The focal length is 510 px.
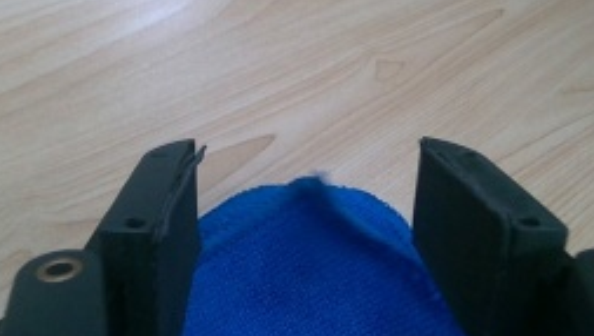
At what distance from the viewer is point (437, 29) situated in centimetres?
27.2

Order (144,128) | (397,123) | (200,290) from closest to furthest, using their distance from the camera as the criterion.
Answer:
(200,290) < (144,128) < (397,123)

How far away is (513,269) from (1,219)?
14.8cm

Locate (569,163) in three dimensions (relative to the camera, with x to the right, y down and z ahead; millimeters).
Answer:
(123, -2, 241)

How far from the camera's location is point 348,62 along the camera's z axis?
23.9cm

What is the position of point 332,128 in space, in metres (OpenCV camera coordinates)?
(0.014, -0.017, 0.214)

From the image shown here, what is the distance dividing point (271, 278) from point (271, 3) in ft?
0.468

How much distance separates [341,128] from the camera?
216mm

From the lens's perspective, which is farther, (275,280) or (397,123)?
(397,123)

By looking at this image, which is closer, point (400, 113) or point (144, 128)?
point (144, 128)

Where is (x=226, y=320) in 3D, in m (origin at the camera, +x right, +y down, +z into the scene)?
(-0.022, 0.047, 0.156)

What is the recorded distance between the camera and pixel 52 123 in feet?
0.588

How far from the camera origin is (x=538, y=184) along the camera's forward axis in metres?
0.229

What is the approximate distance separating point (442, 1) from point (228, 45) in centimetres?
13.4

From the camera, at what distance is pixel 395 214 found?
19.1 centimetres

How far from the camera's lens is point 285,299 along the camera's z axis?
0.539 feet

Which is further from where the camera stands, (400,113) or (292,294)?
(400,113)

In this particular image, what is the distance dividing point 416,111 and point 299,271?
0.333 feet

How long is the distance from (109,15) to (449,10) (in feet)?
0.593

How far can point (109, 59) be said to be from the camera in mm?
202

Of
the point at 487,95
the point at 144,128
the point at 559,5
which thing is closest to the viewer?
the point at 144,128

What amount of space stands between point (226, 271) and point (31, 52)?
118mm

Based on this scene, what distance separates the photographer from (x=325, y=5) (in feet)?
0.849
